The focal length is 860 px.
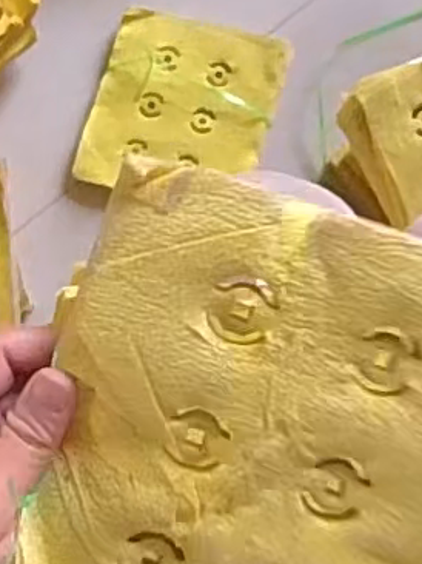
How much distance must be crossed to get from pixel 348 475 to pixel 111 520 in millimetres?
89

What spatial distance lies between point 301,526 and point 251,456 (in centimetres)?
3.3

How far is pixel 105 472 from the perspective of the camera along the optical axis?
1.039ft

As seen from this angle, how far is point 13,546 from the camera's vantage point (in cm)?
30.7

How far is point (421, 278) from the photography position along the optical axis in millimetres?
309

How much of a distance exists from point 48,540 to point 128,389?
0.068 meters

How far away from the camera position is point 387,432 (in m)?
0.317

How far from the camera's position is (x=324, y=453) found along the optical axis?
1.049ft

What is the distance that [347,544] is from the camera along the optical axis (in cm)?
32.4

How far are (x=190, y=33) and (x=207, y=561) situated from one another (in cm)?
65.4

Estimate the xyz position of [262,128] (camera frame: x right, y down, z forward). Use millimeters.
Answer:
(49, -151, 860)

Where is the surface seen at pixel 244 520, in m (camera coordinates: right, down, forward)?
(0.012, 0.088, 0.320)

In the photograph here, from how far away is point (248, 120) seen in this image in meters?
0.864

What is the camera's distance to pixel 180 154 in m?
0.868

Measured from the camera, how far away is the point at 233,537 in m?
0.321

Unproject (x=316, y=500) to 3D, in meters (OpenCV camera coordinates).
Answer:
(0.038, 0.080, 0.322)

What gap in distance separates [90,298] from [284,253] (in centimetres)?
7.1
